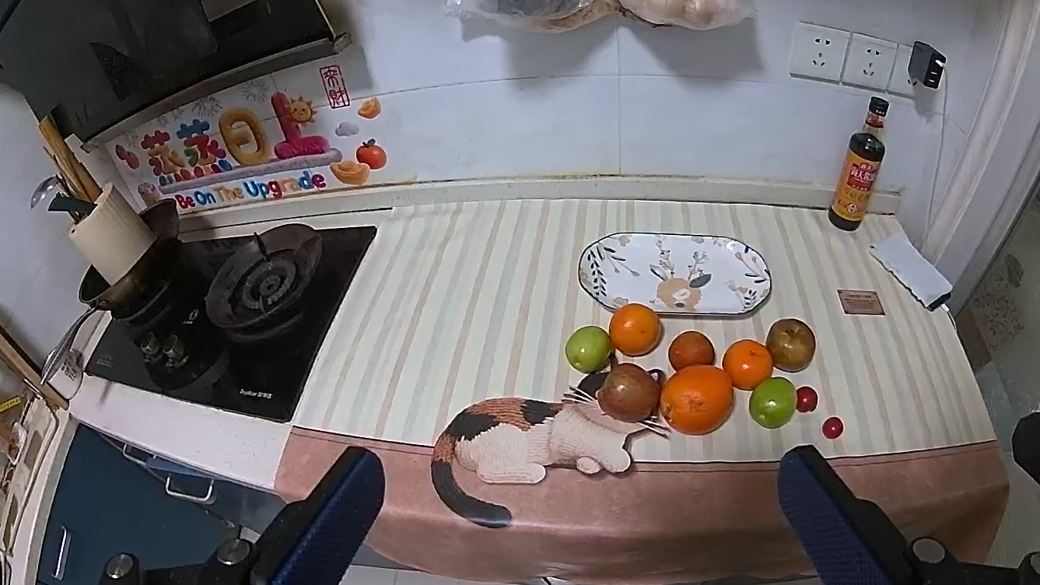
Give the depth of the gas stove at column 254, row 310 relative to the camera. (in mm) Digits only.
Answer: 663
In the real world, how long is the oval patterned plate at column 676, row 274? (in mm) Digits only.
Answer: 283
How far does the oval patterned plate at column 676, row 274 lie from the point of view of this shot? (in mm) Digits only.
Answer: 683
